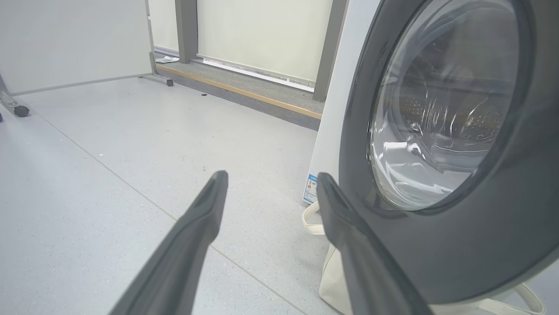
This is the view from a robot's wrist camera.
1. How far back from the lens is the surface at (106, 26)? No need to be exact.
130cm
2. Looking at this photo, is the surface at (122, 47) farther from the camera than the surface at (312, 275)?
yep
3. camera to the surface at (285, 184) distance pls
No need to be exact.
81cm
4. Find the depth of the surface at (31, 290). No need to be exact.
45cm
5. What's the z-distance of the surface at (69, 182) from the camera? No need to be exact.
72cm
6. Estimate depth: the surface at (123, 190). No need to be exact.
71cm
